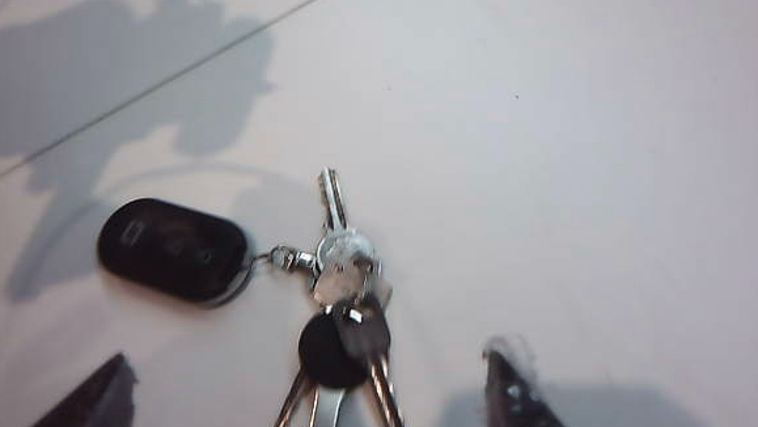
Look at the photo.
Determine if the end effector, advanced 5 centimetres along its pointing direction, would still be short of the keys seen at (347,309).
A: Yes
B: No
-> A
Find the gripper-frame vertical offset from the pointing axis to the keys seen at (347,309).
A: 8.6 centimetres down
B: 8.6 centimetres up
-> A
